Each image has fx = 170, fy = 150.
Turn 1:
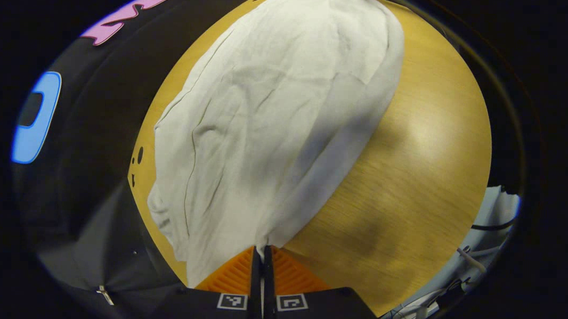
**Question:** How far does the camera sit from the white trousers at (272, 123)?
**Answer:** 147 millimetres.

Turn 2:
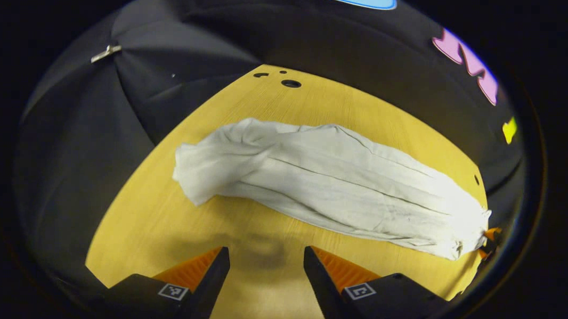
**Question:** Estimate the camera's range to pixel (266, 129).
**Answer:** 258 millimetres.

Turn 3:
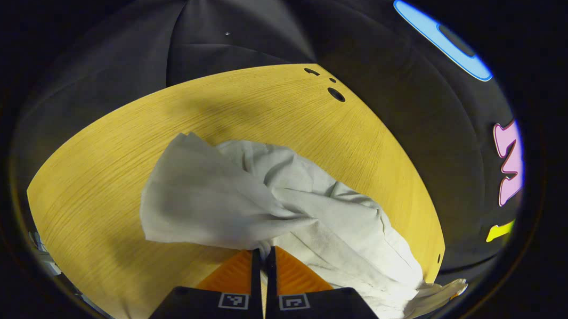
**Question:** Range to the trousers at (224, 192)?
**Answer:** 131 millimetres.

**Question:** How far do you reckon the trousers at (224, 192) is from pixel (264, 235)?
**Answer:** 52 millimetres.

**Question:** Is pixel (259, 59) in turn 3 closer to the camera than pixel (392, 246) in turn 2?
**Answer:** No.

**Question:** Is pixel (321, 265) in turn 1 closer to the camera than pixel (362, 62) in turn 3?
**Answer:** Yes.

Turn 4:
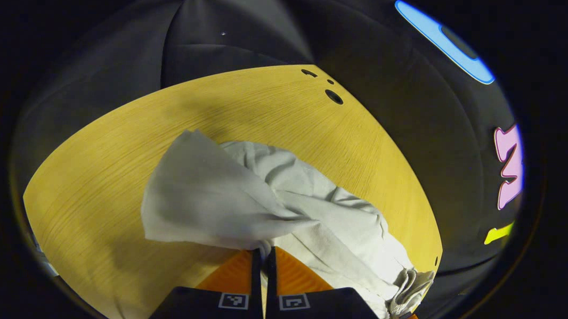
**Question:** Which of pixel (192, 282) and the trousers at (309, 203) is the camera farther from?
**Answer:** The trousers at (309, 203).

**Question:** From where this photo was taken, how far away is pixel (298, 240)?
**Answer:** 138 millimetres.

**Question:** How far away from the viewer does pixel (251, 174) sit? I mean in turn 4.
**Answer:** 149 millimetres.

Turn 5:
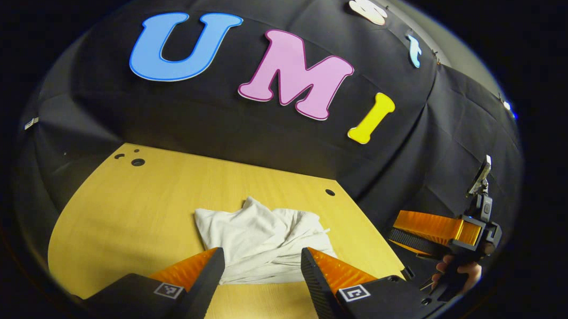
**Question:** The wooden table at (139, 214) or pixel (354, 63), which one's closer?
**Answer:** The wooden table at (139, 214).

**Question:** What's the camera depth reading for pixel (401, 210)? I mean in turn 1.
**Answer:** 94 millimetres.

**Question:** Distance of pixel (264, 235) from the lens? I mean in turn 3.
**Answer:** 125 millimetres.

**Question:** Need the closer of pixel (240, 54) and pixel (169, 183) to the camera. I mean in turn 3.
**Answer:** Pixel (169, 183).

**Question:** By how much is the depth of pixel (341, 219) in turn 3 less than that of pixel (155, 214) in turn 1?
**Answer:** 30 millimetres.

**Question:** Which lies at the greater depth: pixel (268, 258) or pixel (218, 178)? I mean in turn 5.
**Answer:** Pixel (218, 178).

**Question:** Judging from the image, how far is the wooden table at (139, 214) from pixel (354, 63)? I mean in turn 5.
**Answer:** 822 millimetres.

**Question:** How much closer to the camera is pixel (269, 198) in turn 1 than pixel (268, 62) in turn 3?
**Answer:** 321 millimetres.

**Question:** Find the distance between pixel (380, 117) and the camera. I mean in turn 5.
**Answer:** 650 millimetres.

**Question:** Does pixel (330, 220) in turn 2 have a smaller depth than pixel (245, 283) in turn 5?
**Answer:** Yes.

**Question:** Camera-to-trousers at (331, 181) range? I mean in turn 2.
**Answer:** 217 millimetres.

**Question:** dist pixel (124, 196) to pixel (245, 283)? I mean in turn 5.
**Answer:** 412 millimetres.

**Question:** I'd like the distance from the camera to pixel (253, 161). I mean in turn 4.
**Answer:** 160 millimetres.

